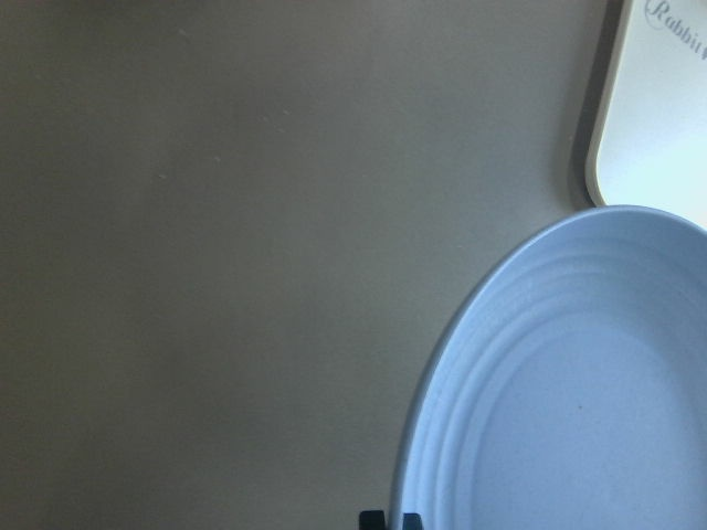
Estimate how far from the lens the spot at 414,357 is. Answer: 0.290 m
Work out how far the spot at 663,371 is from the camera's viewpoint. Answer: 0.222 m
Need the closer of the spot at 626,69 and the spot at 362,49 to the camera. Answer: The spot at 362,49
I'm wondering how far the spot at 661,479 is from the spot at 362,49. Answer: 0.248 m
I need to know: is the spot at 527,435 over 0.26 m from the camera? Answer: No
